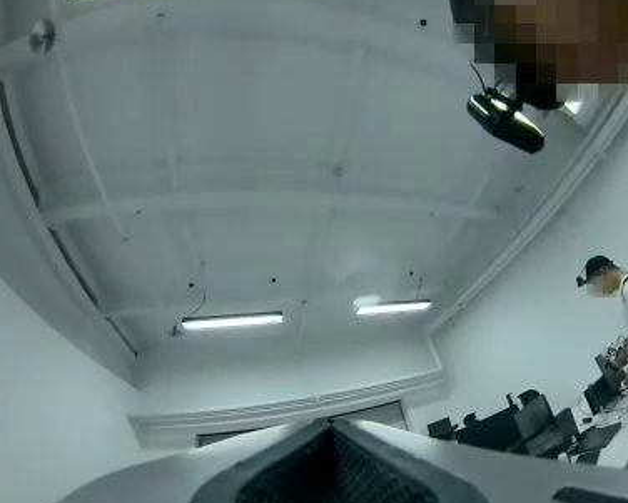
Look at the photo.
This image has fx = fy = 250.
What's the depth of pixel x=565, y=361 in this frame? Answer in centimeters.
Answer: The depth is 212.8 cm.
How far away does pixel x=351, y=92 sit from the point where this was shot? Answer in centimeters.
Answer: Looks like 205.6 cm.
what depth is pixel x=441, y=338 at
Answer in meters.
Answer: 4.424 m.
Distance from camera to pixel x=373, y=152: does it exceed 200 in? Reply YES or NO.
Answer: NO.
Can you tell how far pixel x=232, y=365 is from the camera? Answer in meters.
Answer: Maybe 3.800 m.
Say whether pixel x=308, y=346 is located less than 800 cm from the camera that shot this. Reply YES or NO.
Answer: YES.
